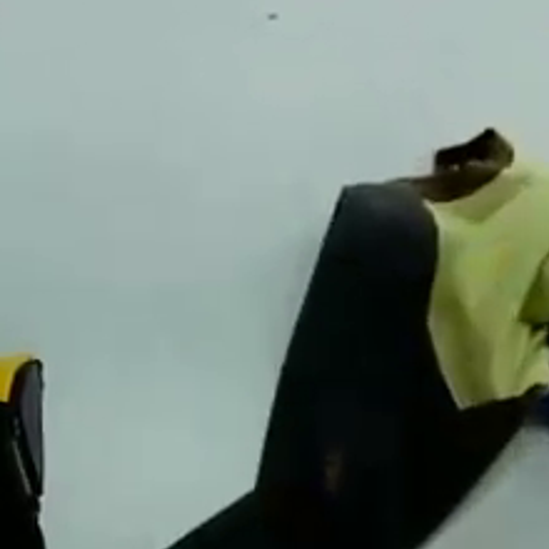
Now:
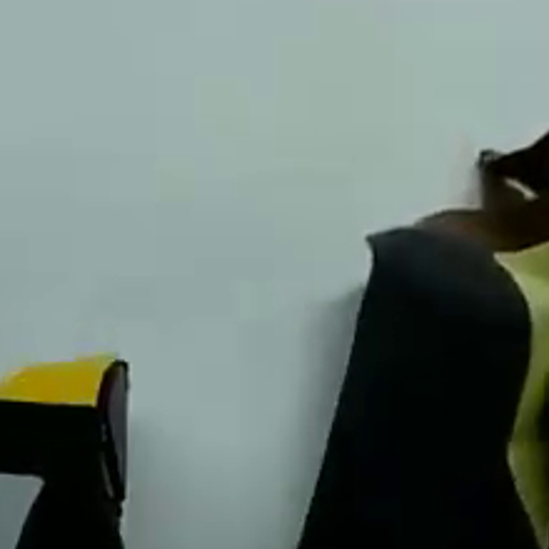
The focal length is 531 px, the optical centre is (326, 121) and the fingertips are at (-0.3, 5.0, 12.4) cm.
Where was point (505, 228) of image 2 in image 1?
[443, 189]
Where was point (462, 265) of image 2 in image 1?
[398, 204]
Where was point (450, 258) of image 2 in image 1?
[391, 199]
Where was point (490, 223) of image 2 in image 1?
[434, 186]
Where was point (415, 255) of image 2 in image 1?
[367, 200]
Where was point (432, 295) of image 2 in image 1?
[371, 225]
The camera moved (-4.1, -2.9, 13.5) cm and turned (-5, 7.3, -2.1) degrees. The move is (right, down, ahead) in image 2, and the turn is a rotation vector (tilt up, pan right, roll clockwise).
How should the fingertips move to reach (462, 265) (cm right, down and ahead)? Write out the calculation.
Match in image 1: (398, 204)
Lens distortion: small
With the camera's turn undone = (398, 204) rotated by (5, -7.3, 2.1) degrees = (327, 158)
Disparity in x = 327 - 462 = -135 px
Pixels from centre = 327 - 326 = 1 px
Depth = (focal length * move right - pixels from centre * move ahead) / disparity = (531 * (-4.1) - 1 * 13.5) / (-135) = (-2177.1 - 13.5) / (-135) = -2190.6 / (-135) = 16.2 cm
Right of the camera ≈ 4.4 cm
Down from the camera ≈ 4.6 cm
Offset = (right, down, depth) - fingertips = (4.4, 4.6, 16.2) - (-0.3, 5.0, 12.4) = (4.7, -0.4, 3.8) cm
Would the fingertips close on that exact spot? no
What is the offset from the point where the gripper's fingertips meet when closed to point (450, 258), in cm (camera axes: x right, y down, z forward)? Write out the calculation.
Match in image 1: (391, 199)
Lens distortion: small
With the camera's turn undone = (391, 199) rotated by (5, -7.3, 2.1) degrees = (321, 153)
Disparity in x = 321 - 450 = -129 px
Pixels from centre = 321 - 326 = -5 px
Depth = (focal length * move right - pixels from centre * move ahead) / disparity = (531 * (-4.1) - (-5) * 13.5) / (-129) = (-2177.1 - (-67.5)) / (-129) = -2109.6 / (-129) = 16.4 cm
Right of the camera ≈ 4.0 cm
Down from the camera ≈ 4.4 cm
Offset = (right, down, depth) - fingertips = (4.0, 4.4, 16.4) - (-0.3, 5.0, 12.4) = (4.3, -0.6, 4.0) cm
Would the fingertips close on that exact spot? no
